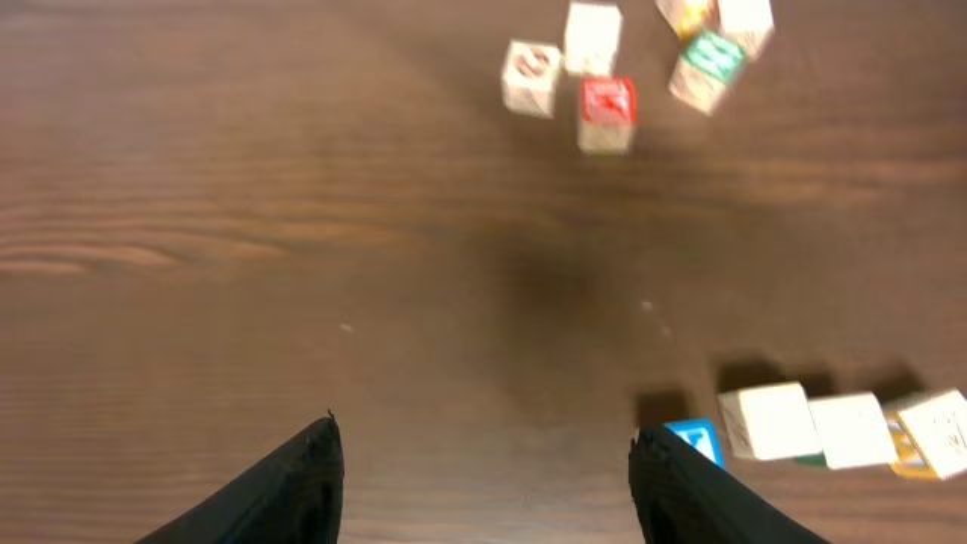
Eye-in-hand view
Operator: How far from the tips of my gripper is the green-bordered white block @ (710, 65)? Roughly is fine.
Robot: 0.28 metres
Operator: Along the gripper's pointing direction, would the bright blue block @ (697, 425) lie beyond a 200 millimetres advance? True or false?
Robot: false
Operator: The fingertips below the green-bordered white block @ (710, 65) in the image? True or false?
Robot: true
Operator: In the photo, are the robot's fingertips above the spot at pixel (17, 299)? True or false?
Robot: false
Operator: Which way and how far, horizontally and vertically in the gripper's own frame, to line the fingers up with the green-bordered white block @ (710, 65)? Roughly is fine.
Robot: right 0.13 metres and up 0.06 metres
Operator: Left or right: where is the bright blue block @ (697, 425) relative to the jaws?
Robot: right
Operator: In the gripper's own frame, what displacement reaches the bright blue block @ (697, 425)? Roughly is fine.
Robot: right 0.10 metres, down 0.09 metres and forward 0.10 metres
